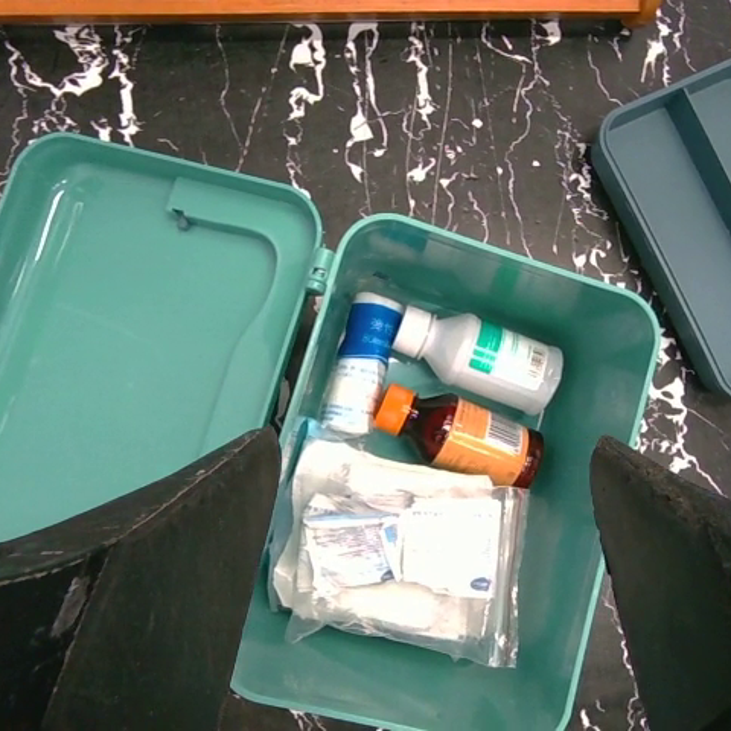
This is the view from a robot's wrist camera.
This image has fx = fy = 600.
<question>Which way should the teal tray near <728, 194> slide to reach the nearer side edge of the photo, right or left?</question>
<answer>right</answer>
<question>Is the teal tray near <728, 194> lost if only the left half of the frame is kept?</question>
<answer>yes</answer>
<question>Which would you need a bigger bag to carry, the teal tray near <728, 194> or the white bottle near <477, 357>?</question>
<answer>the teal tray</answer>
